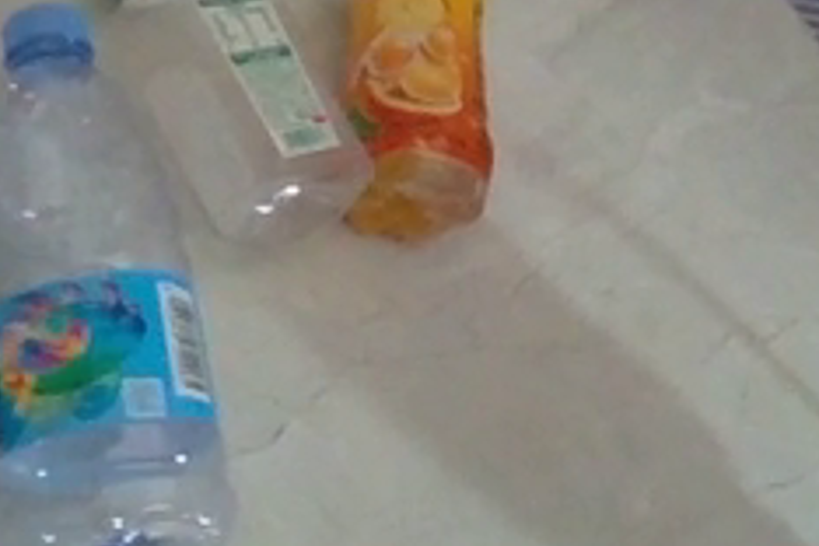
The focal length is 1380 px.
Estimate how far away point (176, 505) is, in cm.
40.0
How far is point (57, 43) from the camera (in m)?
0.481
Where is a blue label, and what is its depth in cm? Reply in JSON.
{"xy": [85, 351], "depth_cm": 40.2}
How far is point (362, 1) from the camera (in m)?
0.575
